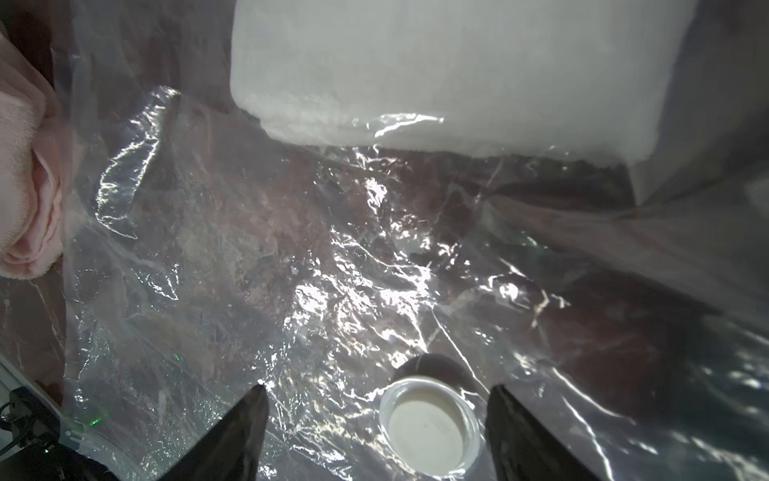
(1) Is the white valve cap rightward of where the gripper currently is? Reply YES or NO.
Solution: YES
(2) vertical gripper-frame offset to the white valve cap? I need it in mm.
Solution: down: 75 millimetres
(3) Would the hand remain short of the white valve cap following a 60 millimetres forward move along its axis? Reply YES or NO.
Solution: NO
